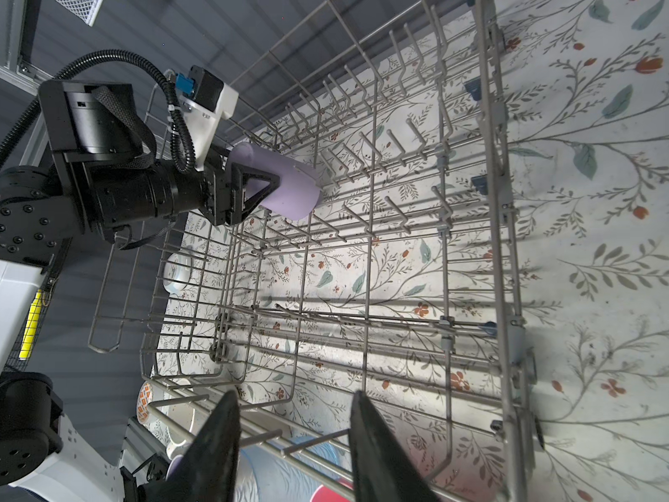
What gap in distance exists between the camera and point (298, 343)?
0.436m

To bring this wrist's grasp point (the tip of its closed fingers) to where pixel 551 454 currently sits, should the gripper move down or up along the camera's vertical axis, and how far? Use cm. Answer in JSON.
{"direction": "down", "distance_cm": 10.7}

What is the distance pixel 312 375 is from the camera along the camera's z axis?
41.4 centimetres

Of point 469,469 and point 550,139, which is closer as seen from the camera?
point 469,469

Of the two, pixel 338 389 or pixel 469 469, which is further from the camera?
pixel 338 389

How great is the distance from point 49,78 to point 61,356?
2.075ft

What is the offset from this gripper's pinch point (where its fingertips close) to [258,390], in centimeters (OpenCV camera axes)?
(-11.7, 17.2, 37.2)

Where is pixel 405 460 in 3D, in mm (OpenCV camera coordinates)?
(15, 45, 68)

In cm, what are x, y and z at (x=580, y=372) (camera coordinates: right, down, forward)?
(20.0, 9.3, 26.7)

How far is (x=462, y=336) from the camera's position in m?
0.322

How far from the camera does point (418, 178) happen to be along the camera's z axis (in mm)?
393

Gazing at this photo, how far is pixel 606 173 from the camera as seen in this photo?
0.954 feet

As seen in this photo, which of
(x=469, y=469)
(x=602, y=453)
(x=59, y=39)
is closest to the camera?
(x=602, y=453)

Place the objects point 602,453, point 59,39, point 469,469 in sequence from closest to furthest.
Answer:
1. point 602,453
2. point 469,469
3. point 59,39

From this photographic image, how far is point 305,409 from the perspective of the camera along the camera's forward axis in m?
0.406

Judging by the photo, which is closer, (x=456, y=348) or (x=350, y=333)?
(x=456, y=348)

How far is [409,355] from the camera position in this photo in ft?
1.135

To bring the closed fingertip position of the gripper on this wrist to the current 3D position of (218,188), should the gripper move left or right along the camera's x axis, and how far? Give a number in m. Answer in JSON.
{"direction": "left", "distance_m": 0.114}

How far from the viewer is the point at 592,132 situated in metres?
0.305

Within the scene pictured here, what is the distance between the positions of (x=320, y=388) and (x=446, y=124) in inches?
14.69

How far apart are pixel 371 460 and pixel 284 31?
0.595 m

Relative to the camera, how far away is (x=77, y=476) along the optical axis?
321 millimetres

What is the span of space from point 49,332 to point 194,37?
702 mm

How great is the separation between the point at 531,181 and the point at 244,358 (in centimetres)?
48.1

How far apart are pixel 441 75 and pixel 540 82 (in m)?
0.111

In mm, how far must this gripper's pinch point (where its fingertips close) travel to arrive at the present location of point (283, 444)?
195

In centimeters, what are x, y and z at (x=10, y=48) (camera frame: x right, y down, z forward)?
(-67.1, -39.5, 48.2)
